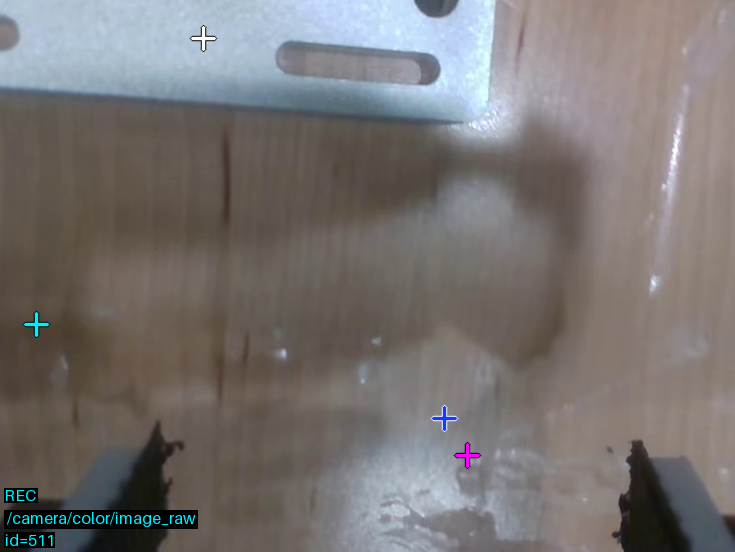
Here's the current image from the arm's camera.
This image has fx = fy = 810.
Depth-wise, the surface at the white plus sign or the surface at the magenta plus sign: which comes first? The surface at the white plus sign.
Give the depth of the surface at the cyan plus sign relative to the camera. ~0.158 m.
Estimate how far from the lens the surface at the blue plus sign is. ~0.173 m.
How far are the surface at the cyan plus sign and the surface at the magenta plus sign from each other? ~0.090 m.
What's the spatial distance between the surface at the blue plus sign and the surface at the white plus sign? ~0.089 m.
